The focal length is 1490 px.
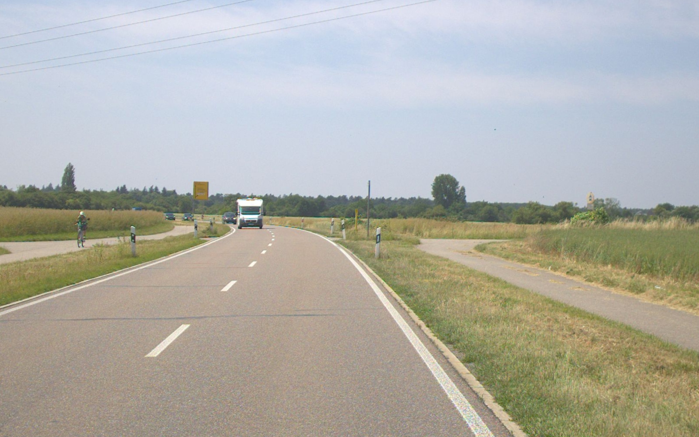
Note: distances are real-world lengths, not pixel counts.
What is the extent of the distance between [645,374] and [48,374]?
17.5ft

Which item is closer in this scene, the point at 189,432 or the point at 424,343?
the point at 189,432

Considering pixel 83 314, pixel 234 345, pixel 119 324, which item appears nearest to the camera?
pixel 234 345

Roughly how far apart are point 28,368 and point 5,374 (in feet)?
1.14

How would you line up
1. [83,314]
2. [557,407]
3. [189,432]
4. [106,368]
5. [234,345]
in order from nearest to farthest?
1. [189,432]
2. [557,407]
3. [106,368]
4. [234,345]
5. [83,314]

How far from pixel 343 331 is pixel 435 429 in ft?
25.6

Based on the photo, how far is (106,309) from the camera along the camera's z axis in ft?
71.3

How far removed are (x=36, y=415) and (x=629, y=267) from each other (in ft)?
106

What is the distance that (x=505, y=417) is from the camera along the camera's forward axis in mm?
11033

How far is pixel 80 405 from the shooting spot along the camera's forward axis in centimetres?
1141

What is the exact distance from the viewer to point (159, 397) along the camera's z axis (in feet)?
38.9

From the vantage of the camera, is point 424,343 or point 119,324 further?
point 119,324

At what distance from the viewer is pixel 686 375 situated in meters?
13.3

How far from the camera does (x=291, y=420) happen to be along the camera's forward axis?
10.6m

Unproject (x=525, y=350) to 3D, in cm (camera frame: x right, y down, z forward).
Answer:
(179, 133, 1514)

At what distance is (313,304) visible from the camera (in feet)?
75.6

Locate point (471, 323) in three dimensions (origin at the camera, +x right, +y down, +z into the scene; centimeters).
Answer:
(149, 128, 1833)

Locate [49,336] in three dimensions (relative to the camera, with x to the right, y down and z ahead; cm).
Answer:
(-349, 136, 1733)

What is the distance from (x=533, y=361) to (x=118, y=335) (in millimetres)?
5502

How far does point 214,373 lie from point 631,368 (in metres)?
3.86

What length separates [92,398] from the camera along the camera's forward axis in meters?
11.7

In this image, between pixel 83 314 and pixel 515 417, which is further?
pixel 83 314

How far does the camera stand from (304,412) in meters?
11.0
